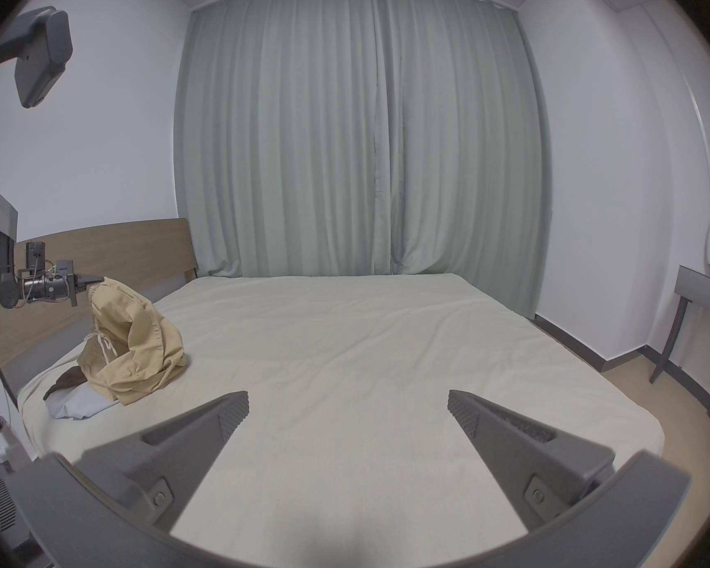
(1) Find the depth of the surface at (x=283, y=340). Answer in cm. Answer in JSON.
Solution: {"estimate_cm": 67.0}
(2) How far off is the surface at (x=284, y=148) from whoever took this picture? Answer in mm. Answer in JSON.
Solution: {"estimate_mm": 1246}
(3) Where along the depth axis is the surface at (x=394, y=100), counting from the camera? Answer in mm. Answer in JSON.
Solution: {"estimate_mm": 1099}
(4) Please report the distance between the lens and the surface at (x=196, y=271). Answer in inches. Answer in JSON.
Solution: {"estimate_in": 56.4}
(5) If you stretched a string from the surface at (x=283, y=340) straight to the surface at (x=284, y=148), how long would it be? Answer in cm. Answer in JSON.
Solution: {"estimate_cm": 125.7}
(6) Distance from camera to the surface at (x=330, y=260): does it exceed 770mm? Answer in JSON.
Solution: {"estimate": true}
